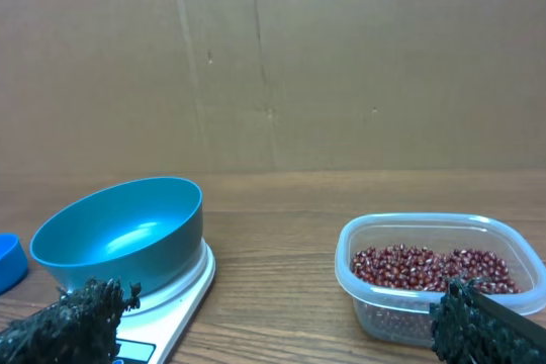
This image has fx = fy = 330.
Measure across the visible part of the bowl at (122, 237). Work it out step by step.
Actual size ≈ 16.3 cm
Opposite edges: (33, 236), (200, 236)
Size in pixels = 200 - 33 = 167 px
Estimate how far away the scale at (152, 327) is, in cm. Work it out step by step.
Actual size ≈ 4.6 cm
Opposite edges: (149, 296), (189, 320)
Size in pixels = √((189 - 149)² + (320 - 296)²) = 47 px
Distance from the camera = focal length · actual size / size in pixels = 330 · 4.6 / 47 = 32.3 cm
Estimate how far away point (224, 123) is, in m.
0.641
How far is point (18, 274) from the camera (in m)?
0.415
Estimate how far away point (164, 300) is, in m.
0.318
